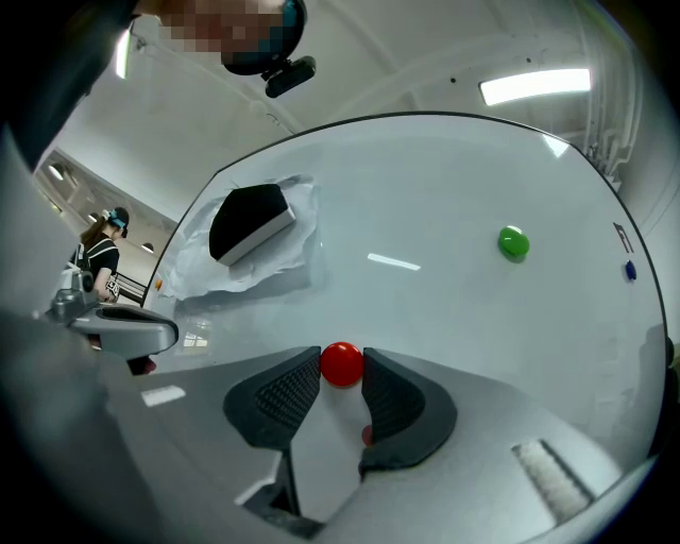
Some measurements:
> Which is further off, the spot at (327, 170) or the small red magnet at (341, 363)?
The spot at (327, 170) sits farther back.
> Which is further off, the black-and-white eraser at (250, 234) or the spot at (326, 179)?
The spot at (326, 179) sits farther back.
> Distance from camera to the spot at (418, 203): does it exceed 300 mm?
No
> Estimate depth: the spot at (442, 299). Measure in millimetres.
I'd say 106 mm.
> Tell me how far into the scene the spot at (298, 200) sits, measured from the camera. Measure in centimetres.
It's roughly 19.0 cm from the lens.
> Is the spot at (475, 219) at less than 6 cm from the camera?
No
